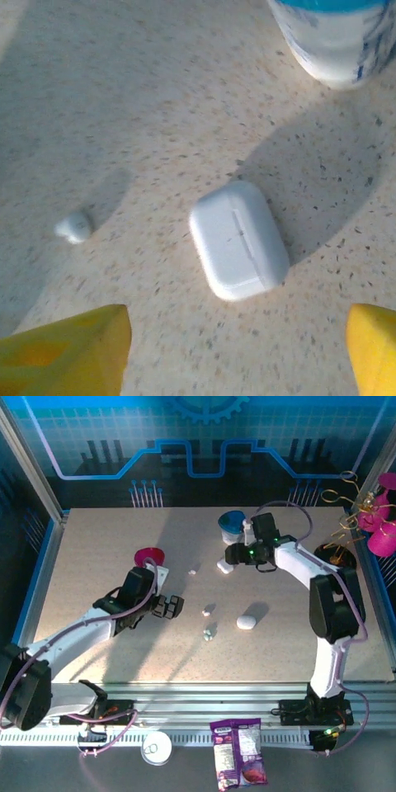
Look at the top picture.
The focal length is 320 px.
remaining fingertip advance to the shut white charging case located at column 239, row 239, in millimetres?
Something like 69 millimetres.
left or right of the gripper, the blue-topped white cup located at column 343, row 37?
Right, judging by the image.
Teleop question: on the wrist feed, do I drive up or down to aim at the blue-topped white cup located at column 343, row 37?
It's up.
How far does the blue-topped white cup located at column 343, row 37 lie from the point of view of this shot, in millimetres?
Looks like 119 millimetres.
